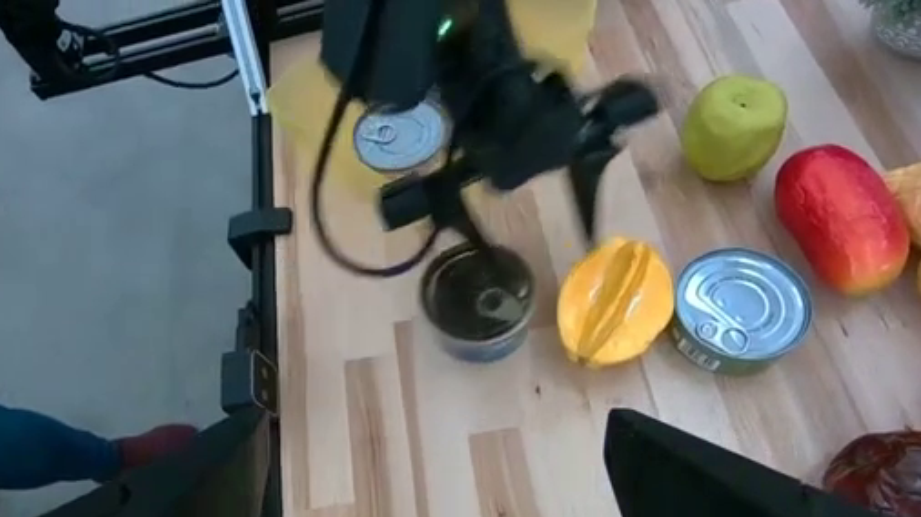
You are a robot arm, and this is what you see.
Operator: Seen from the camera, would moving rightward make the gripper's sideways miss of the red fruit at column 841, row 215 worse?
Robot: no
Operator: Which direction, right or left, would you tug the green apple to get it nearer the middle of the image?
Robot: left
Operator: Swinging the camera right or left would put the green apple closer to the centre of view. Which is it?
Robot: right
